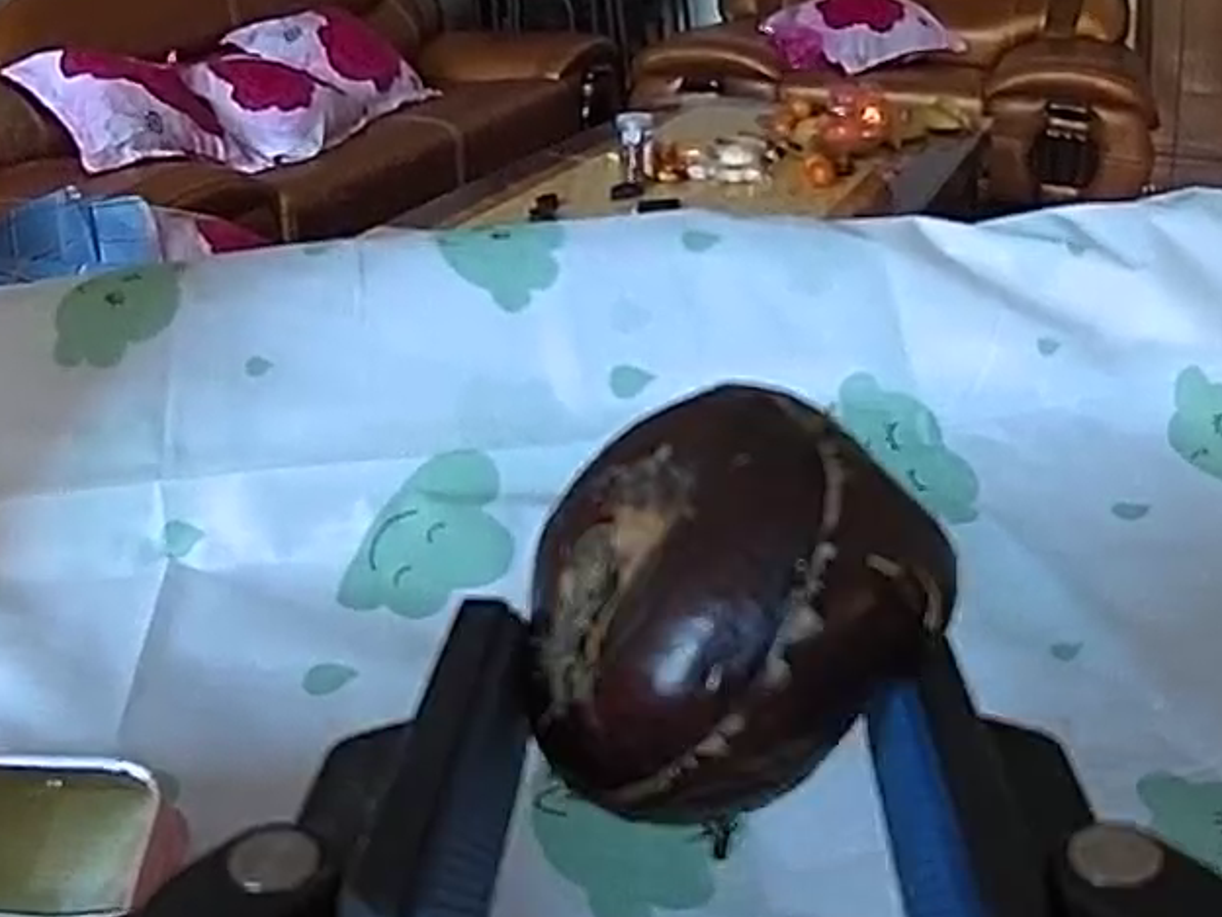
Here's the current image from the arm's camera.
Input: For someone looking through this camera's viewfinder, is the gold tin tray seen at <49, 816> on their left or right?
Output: left
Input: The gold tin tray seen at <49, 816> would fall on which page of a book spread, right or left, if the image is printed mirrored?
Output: right
